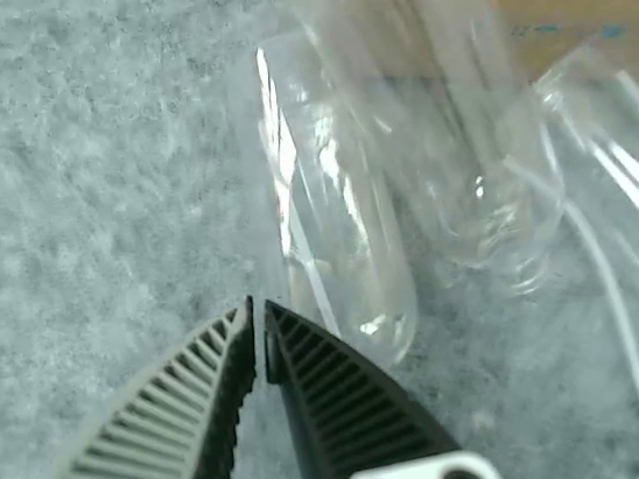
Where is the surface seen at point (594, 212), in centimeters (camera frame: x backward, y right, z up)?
(-16.7, 8.6, 0.8)

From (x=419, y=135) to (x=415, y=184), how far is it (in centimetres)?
1.7

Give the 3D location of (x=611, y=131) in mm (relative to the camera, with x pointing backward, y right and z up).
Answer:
(-175, 95, 35)

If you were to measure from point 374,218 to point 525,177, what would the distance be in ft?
0.163

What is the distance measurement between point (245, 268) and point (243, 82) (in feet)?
0.216

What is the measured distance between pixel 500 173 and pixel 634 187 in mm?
42

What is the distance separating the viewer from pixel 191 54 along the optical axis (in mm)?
186

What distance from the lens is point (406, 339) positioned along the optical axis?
15.7 centimetres

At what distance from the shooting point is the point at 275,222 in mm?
168

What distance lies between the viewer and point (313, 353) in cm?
11.1

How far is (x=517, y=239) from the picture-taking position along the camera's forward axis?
0.538 ft

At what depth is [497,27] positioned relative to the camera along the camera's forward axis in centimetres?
17.8

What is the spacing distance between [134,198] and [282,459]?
9.4cm

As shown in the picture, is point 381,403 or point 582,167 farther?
point 582,167

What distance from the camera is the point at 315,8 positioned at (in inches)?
7.48

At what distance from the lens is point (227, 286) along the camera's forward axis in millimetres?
163

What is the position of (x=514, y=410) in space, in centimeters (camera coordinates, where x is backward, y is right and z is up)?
(-15.1, 5.6, -4.9)

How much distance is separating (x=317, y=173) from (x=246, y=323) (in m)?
0.064

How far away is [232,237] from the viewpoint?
0.549ft

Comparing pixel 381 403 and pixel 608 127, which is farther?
pixel 608 127
